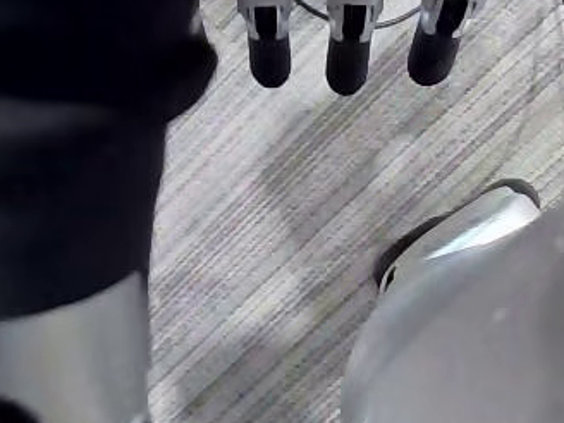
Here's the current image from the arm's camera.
Measured from the camera, the farther of the spot at pixel (382,195) and the spot at pixel (468,313) is the spot at pixel (382,195).
The depth of the spot at pixel (348,332) is 56.9 centimeters.
The extra depth of the spot at pixel (346,148) over the spot at pixel (6,301) is 49.5 centimeters.
Between the spot at pixel (468,313) and the spot at pixel (348,332), the distance is 42.5 centimeters.
The distance between the lens and the spot at pixel (420,138) is 55.9 centimeters.
Measured from the camera, the spot at pixel (62,246) is 7.4 centimeters away.
From the spot at pixel (62,246) to the spot at pixel (382,195) it is 51.1 centimeters.
In the real scene, the spot at pixel (346,148) and the spot at pixel (6,301) are separated by 51.4 centimeters, point to point.
